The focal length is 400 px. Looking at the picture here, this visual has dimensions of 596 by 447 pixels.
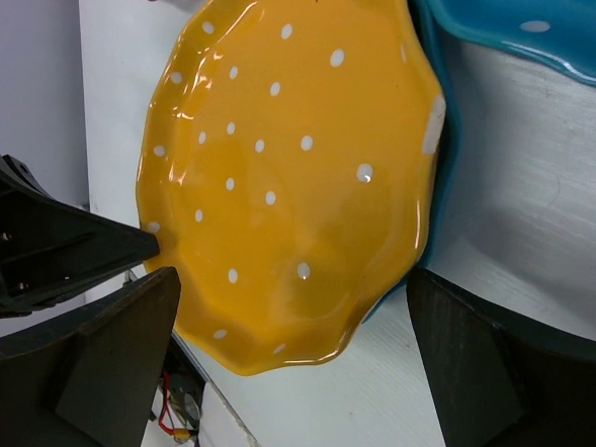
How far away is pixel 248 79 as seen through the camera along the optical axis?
0.211 meters

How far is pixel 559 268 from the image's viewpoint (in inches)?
5.78

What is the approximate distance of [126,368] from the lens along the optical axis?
0.104 metres

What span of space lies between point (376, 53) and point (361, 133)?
0.032m

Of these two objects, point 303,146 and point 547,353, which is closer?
point 547,353

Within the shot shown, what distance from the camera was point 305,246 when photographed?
0.188 metres

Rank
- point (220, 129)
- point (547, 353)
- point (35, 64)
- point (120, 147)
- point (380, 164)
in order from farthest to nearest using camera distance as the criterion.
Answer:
point (35, 64), point (120, 147), point (220, 129), point (380, 164), point (547, 353)

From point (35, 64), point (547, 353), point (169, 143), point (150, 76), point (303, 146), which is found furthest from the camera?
point (35, 64)

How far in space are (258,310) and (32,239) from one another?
0.441 feet

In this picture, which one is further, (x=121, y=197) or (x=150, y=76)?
(x=121, y=197)

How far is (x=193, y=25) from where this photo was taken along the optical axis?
0.730ft

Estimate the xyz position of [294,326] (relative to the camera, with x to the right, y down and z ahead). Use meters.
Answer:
(-0.001, 0.047, 0.184)

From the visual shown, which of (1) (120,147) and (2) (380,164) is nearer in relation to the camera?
(2) (380,164)

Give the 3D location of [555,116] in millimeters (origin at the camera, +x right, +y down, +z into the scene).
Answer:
(90, -37, 139)

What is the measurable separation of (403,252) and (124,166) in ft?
1.290

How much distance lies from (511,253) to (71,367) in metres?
0.154

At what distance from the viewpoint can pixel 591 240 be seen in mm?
138

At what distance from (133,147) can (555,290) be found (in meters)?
0.402

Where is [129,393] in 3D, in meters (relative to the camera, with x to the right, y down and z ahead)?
(-0.045, 0.045, 0.105)

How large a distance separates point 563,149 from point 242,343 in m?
0.159

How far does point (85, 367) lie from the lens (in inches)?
3.31

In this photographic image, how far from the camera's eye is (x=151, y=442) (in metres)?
0.560

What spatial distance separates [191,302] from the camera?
0.224 metres
